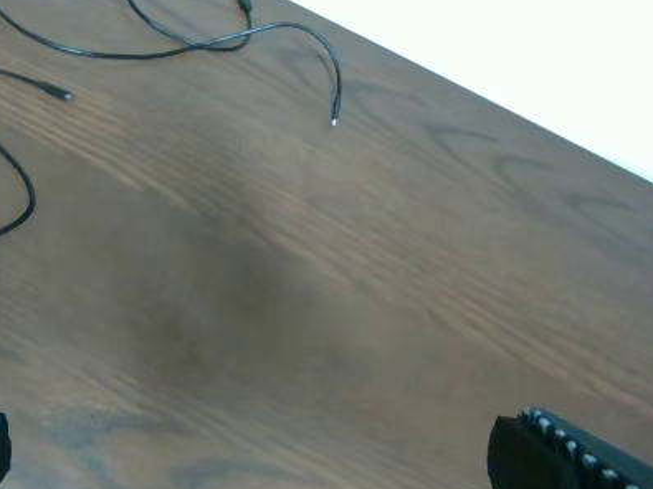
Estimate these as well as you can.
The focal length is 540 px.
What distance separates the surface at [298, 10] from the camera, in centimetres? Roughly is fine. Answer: 68 cm
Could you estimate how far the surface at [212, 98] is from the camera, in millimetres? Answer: 563 mm
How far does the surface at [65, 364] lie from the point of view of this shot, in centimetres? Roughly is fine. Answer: 39 cm
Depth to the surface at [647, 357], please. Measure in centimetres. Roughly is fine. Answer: 63 cm
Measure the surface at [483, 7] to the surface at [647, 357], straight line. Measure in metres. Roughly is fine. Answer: 0.43 m
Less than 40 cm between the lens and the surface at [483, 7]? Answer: no
